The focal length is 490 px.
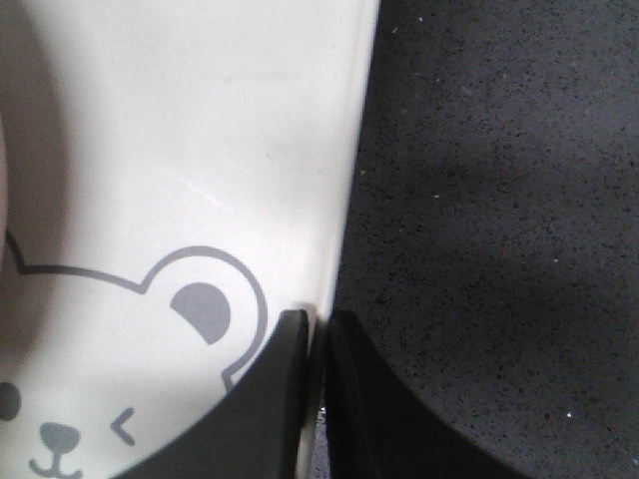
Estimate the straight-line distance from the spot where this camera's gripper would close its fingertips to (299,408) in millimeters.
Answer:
38

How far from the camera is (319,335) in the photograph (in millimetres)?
111

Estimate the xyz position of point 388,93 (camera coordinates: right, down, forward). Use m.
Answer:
(0.042, -0.078, 0.295)

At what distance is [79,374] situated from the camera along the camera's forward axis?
136 millimetres

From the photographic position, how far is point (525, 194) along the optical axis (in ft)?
0.896

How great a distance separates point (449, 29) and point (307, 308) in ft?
0.755

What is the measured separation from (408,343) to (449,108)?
0.137 metres

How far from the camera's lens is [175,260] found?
0.445 ft

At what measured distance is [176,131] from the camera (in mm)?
138

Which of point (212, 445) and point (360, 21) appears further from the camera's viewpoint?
point (360, 21)

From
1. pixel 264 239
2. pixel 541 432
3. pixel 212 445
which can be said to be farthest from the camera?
pixel 541 432

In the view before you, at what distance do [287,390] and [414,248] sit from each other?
20.3cm

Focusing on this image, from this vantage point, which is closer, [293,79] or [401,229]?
[293,79]

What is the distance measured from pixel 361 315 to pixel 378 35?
168 mm

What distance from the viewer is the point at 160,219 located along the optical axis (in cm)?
13.7

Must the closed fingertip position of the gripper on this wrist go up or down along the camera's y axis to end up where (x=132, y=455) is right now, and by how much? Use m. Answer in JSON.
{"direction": "down", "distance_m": 0.032}

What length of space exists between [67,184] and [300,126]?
0.221 ft

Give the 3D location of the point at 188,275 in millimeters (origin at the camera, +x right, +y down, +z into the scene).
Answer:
(-36, 14, 135)

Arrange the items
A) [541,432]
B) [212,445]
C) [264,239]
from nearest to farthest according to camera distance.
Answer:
[212,445] < [264,239] < [541,432]

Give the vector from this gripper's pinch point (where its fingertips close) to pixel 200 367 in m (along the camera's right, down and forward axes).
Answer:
(-0.032, 0.009, 0.013)

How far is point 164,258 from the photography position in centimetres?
13.6

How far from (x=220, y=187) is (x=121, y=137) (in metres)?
0.032

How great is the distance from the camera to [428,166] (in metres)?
0.283

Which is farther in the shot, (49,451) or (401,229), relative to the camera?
(401,229)

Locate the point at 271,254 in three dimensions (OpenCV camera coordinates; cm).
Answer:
(-1.3, 0.9, 13.3)

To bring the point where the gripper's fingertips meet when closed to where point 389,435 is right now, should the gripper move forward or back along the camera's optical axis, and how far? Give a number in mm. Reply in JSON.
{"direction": "back", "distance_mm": 53}

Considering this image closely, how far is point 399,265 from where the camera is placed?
0.900 ft
